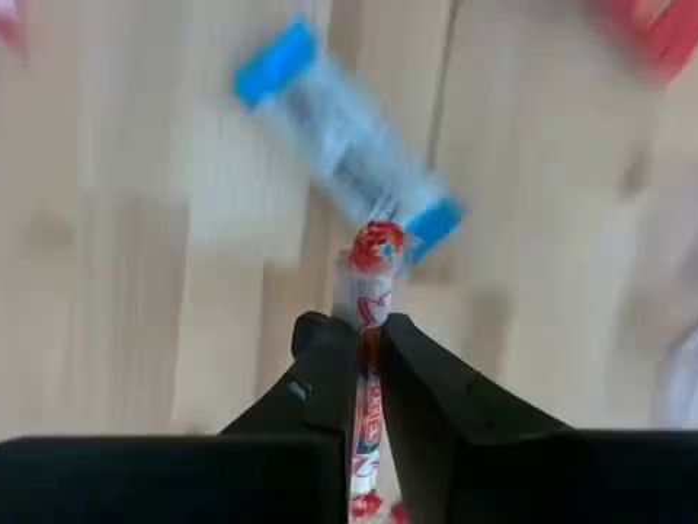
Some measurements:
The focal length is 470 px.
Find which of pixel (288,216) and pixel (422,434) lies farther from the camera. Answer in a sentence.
Depth comparison of pixel (288,216) and pixel (422,434): the farther is pixel (288,216).
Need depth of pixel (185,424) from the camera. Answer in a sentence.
Measured from the camera, pixel (185,424) is 18.8 centimeters away.
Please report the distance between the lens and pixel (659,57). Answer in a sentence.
From where the picture was taken, pixel (659,57) is about 17.7 centimeters away.
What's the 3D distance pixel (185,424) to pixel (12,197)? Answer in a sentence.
The real-world distance between pixel (185,424) and pixel (12,197) is approximately 10.9 centimeters.
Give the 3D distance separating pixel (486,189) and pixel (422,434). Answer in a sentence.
distance from pixel (486,189) to pixel (422,434) is roughly 13.0 centimeters
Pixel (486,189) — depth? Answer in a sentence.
The estimated depth of pixel (486,189) from the camera is 18.5 centimeters.
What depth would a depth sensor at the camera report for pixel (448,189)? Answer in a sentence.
The depth of pixel (448,189) is 18.4 centimeters.
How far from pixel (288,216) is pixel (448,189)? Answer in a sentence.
Taking depth into account, pixel (448,189) and pixel (288,216) are 6.2 centimeters apart.
